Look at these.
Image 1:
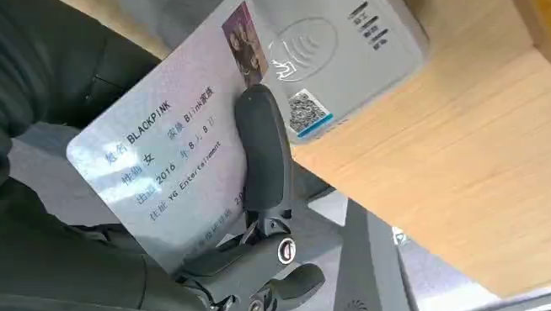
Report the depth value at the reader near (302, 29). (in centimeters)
15 cm.

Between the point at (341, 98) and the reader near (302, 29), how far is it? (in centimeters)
4 cm.

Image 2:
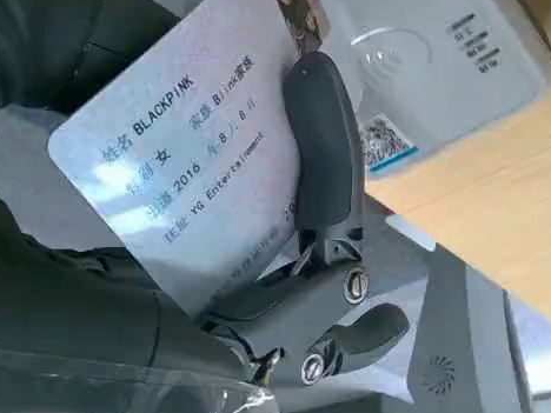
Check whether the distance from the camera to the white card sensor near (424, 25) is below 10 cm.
No.

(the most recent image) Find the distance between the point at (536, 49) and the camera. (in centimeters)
15 cm.

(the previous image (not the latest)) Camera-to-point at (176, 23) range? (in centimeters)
15 cm.

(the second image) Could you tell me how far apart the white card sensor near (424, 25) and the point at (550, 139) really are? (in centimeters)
11 cm.

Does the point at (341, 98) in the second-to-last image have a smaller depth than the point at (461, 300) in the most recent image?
Yes.

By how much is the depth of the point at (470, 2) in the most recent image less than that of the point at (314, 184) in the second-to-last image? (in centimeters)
124 cm.

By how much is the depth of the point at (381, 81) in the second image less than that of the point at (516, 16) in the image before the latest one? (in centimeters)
3 cm.

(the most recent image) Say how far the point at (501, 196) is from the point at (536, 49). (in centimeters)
12 cm.

